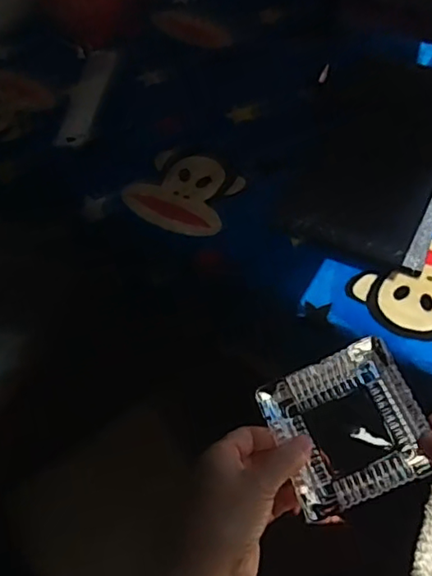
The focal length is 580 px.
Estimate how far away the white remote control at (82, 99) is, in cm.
80.1
